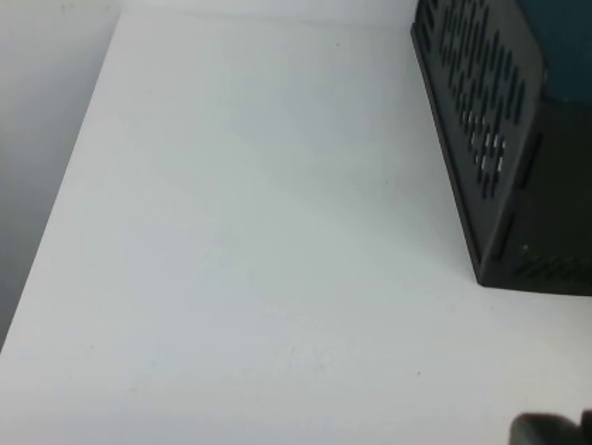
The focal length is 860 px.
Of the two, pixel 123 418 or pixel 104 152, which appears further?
pixel 104 152

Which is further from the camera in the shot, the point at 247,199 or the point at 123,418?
the point at 247,199

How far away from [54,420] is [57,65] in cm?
32.9

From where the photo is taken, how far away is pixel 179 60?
49.5 centimetres

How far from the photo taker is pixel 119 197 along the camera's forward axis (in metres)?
0.39

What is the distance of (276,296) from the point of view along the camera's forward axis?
354 millimetres

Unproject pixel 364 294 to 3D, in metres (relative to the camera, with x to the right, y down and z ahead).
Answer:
(0.029, 0.031, 0.367)

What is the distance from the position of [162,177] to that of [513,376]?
0.18 m

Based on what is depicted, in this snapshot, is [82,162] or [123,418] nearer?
[123,418]

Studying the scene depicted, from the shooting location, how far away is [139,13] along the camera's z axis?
0.53m

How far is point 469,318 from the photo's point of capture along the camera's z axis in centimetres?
36.9

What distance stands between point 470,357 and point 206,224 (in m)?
0.13

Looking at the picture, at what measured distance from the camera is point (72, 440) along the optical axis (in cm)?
27.8

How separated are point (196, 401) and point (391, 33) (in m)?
0.34

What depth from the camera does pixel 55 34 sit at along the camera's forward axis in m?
0.54

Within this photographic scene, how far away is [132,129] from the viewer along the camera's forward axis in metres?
0.43

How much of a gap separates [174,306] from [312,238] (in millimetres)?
81

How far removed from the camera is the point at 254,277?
0.36 metres

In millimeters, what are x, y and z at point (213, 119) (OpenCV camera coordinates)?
(-44, -54, 452)

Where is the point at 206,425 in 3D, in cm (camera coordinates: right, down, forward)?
(-3.1, 7.1, 29.4)

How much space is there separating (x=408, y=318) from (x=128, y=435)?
0.13 meters
